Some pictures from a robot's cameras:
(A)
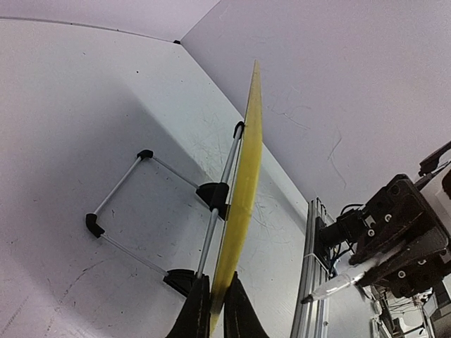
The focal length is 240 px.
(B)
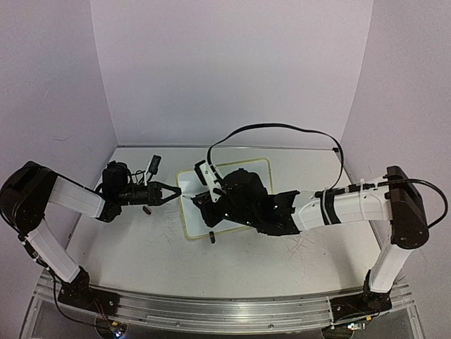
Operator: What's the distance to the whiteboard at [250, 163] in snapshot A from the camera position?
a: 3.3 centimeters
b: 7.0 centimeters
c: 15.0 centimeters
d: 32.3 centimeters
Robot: b
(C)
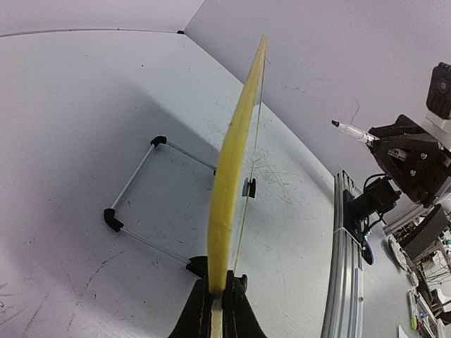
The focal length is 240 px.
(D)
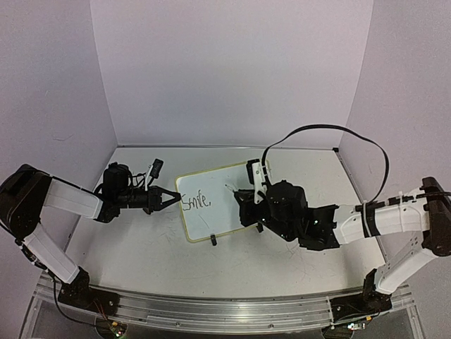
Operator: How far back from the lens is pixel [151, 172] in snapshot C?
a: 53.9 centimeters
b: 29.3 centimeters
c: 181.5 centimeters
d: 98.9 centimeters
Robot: b
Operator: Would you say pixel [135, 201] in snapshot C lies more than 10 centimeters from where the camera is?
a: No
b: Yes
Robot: b
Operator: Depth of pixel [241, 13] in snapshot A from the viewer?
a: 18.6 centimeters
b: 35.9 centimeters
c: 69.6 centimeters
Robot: c
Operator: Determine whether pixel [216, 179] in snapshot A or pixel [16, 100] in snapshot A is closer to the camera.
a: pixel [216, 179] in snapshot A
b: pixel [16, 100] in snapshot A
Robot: b
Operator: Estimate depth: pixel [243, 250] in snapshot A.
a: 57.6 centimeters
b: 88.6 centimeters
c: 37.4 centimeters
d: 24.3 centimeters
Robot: c
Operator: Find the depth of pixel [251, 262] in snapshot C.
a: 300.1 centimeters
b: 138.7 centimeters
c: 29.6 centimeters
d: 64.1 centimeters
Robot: c
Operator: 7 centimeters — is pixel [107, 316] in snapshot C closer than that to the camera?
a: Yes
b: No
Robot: b
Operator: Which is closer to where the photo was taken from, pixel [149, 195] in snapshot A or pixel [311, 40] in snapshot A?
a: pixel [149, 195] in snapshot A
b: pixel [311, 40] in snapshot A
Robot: a
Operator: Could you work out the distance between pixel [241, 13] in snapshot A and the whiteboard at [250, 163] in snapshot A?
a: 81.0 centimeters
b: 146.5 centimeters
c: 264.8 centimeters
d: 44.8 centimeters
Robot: a
